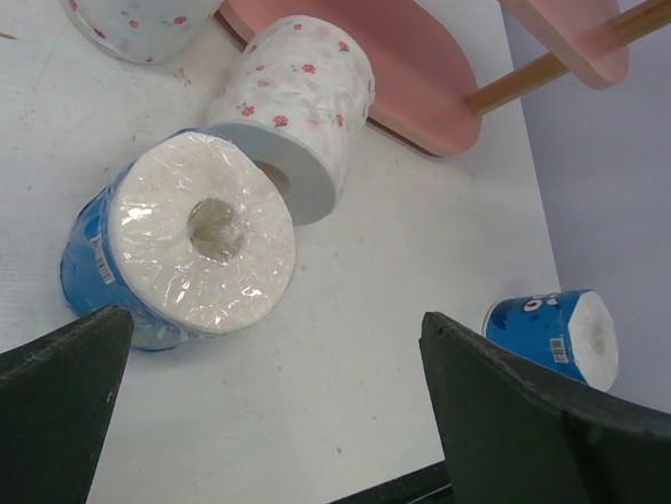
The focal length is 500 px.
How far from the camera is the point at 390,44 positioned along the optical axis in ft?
1.790

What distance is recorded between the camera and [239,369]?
1.209 ft

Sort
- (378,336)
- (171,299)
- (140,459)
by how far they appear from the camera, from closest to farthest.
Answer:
(171,299)
(140,459)
(378,336)

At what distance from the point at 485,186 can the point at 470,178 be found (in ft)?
0.104

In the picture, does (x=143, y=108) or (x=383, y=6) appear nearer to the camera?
(x=143, y=108)

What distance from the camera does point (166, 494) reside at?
31.1 centimetres

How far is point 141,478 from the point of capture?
0.303m

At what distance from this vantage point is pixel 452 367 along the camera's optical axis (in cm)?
12.3

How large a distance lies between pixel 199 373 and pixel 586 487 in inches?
12.26

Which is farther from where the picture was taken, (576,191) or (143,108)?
(576,191)

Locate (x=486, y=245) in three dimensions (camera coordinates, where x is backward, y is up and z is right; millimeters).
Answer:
(-644, 8, 188)

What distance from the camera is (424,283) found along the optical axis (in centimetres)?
54.2

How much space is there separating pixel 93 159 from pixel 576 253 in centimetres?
70.2

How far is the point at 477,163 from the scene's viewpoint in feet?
2.214

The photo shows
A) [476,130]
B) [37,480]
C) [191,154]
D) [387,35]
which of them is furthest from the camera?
[476,130]

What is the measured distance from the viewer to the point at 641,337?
72.0cm

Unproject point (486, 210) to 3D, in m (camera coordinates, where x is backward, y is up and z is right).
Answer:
(-0.663, 0.054, 0.193)

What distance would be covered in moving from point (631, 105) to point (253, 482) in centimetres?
71.7

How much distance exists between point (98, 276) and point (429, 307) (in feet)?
1.211

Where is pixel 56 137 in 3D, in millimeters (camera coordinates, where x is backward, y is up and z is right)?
(-314, 76, -185)

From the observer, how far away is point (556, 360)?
52.5cm

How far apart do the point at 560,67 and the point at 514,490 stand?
53.7cm

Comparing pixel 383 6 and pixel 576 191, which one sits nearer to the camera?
pixel 383 6
